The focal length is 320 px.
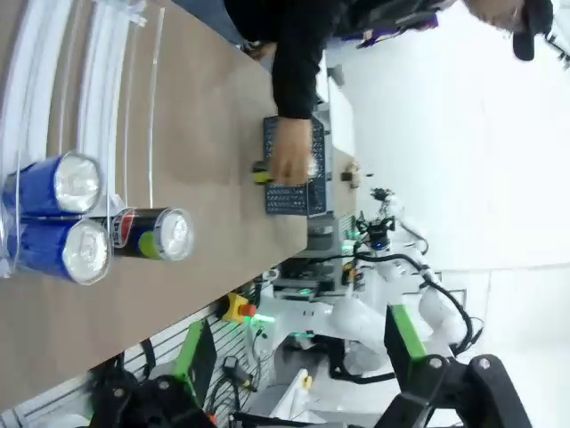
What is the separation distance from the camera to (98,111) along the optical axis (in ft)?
1.21

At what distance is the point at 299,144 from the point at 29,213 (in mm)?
468

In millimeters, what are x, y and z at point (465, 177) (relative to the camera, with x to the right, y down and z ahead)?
(2012, -462, 3217)

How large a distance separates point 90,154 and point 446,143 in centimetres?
363.6

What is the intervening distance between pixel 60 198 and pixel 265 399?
123.6 centimetres

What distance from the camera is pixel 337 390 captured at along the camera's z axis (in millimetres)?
3139

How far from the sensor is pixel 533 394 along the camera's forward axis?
2251mm

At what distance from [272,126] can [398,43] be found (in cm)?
331.6

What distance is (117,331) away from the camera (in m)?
0.40

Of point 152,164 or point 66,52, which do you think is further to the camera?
point 152,164

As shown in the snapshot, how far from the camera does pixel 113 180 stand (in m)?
0.40

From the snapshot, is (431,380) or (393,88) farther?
(393,88)

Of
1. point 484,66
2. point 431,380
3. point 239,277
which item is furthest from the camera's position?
point 484,66

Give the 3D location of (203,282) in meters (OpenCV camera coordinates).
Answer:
(-0.161, 0.124, 0.616)

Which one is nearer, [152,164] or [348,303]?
[152,164]

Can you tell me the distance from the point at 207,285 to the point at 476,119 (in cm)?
358.9

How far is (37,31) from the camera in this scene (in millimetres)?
257

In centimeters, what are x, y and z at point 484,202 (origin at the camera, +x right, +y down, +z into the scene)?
(223.7, -18.3, 315.1)

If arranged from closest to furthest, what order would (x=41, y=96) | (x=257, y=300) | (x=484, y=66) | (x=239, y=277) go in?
1. (x=41, y=96)
2. (x=239, y=277)
3. (x=257, y=300)
4. (x=484, y=66)

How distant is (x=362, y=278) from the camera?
3.14 metres

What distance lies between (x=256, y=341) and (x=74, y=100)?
3.105 ft

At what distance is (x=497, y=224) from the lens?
10.203 feet

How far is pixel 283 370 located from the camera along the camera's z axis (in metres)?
3.37
